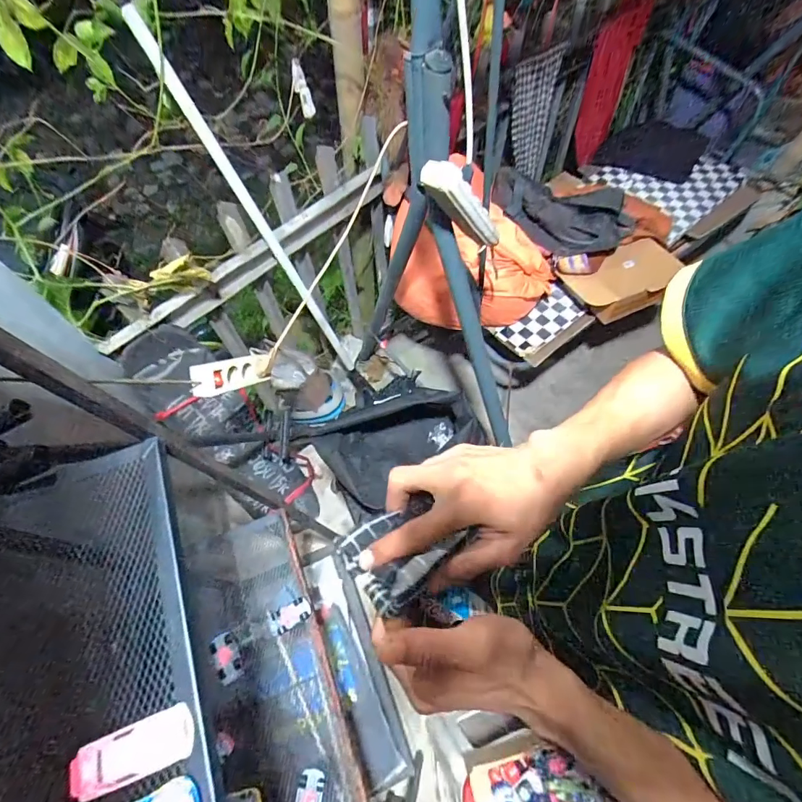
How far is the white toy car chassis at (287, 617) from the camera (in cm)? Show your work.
Endpoints: (268, 628), (310, 606)
Physical size ≈ 8.0 cm
Size in the image = √((310 - 268)² + (628 - 606)²) = 47 px
Focal length ≈ 420 px
Distance = focal length · physical size / size in the image = 420 · 8.0 / 47 = 71.5 cm
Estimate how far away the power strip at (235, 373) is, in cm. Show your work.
Endpoints: (190, 382), (269, 366)
Physical size ≈ 15.7 cm
Size in the image = √((269 - 190)² + (382 - 366)²) = 81 px
Distance = focal length · physical size / size in the image = 420 · 15.7 / 81 = 81.4 cm
